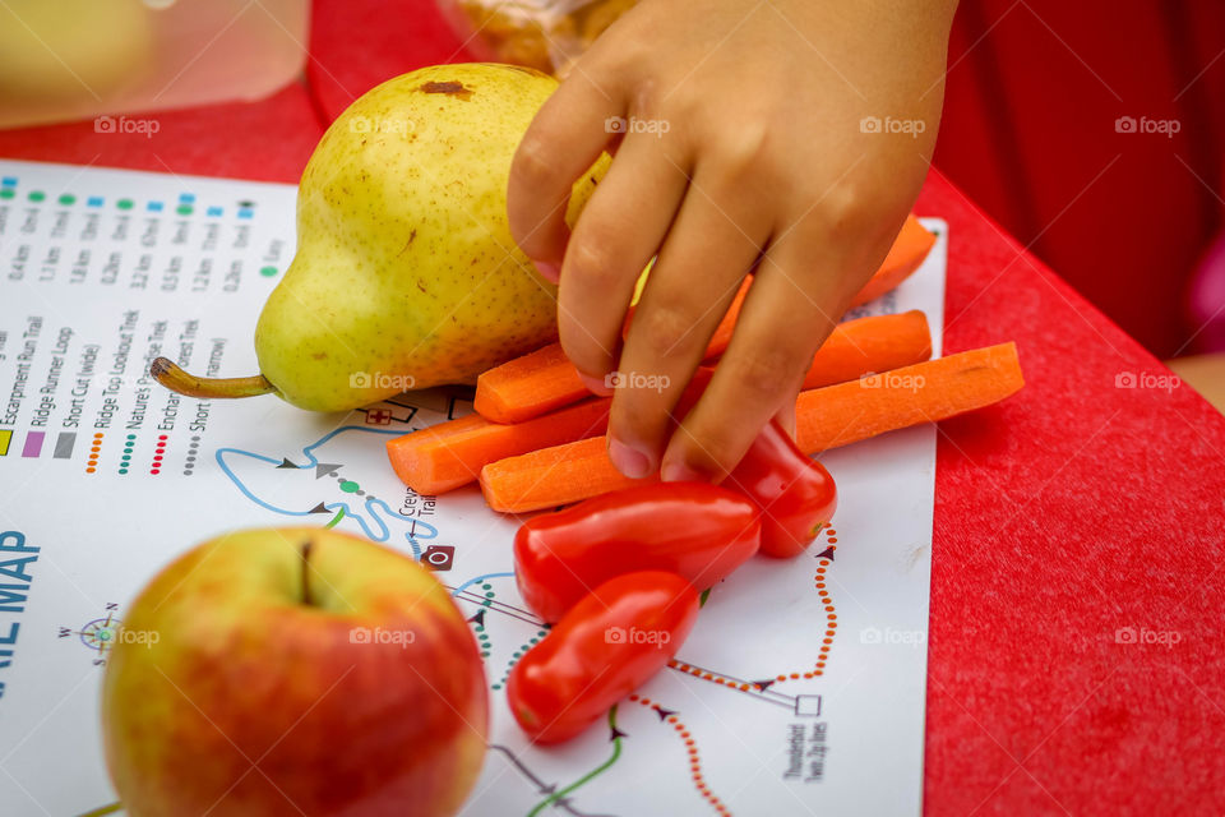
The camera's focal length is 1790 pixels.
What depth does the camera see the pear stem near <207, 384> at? about 32.1 cm
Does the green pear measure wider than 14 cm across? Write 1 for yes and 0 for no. 0
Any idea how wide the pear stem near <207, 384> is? about 0.4 cm
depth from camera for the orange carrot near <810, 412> about 32.9 cm
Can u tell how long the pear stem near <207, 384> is about 2.3 cm
